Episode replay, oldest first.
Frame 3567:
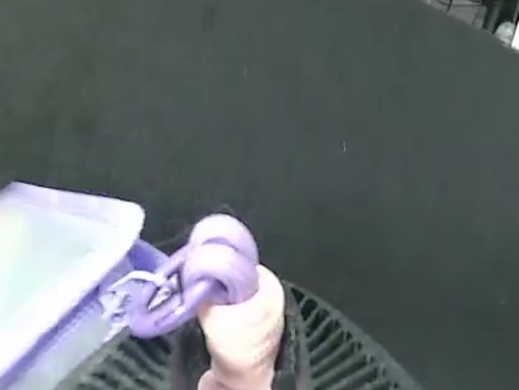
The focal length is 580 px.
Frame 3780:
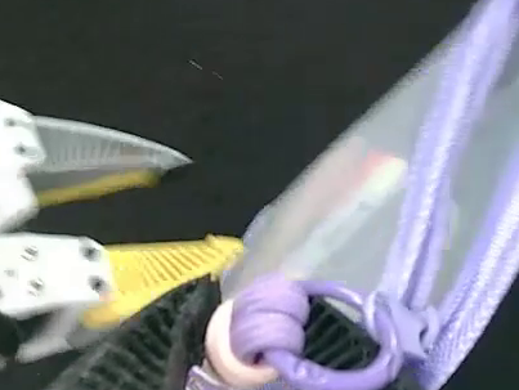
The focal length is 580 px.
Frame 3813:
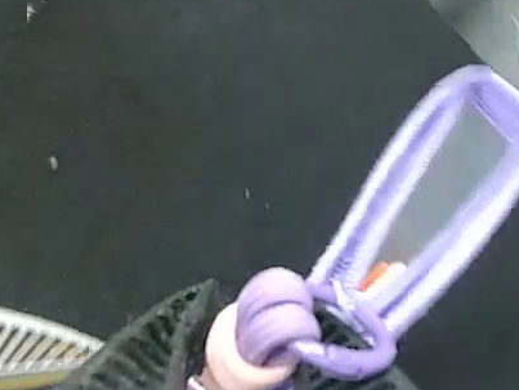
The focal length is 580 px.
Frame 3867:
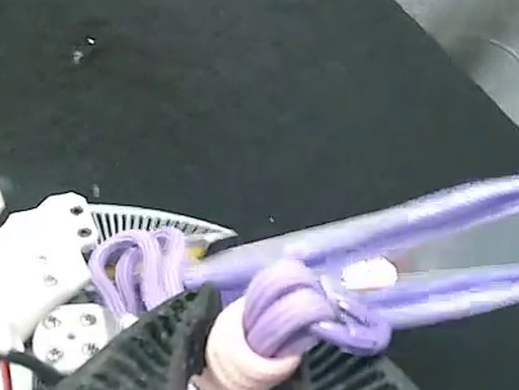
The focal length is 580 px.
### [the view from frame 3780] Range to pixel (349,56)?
approx. 372 mm

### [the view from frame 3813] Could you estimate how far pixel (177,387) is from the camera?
approx. 99 mm

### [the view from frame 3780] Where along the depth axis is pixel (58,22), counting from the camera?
approx. 353 mm

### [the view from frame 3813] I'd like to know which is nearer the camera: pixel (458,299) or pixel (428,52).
pixel (458,299)

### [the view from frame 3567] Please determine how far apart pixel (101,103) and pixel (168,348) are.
approx. 248 mm

